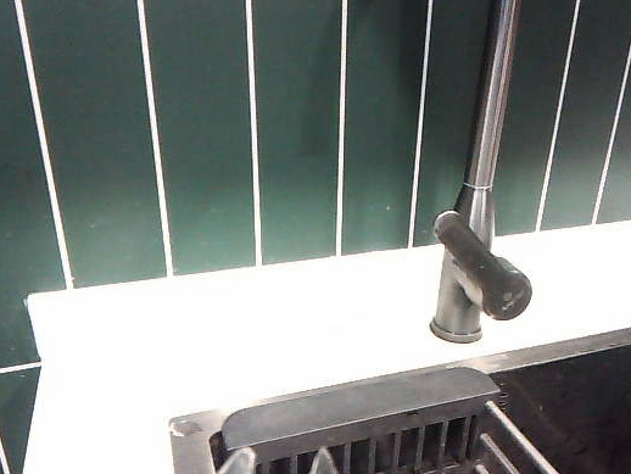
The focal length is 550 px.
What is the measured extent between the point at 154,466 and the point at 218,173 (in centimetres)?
22.8

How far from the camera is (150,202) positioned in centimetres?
45.6

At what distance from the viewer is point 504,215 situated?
57.7 centimetres

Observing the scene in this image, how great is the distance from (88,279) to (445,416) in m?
0.306

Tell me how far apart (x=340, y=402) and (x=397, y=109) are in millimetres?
258

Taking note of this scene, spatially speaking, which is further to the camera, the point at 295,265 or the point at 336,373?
the point at 295,265

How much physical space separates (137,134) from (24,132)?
75 mm

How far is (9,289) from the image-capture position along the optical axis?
44.4 centimetres

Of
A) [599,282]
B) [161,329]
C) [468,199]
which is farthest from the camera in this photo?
[599,282]

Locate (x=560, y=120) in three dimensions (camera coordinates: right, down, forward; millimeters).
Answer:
(247, -118, 553)

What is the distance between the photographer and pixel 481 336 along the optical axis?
0.501 metres

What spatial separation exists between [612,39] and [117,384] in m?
0.550

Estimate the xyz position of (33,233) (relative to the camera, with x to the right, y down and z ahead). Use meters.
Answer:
(-0.216, -0.003, 0.435)

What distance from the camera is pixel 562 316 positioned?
1.792ft

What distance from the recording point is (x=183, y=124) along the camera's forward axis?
0.442 metres

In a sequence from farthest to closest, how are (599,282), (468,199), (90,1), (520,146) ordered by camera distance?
(599,282) > (520,146) > (468,199) > (90,1)

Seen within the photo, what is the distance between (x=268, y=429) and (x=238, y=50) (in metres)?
0.283

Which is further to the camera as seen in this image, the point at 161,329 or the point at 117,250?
the point at 161,329

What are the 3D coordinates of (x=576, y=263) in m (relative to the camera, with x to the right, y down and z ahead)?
(0.297, 0.030, 0.619)

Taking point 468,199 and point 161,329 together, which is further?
point 161,329

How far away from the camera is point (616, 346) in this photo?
0.483 metres

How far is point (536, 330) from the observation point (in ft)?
1.701

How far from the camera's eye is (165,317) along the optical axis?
498mm
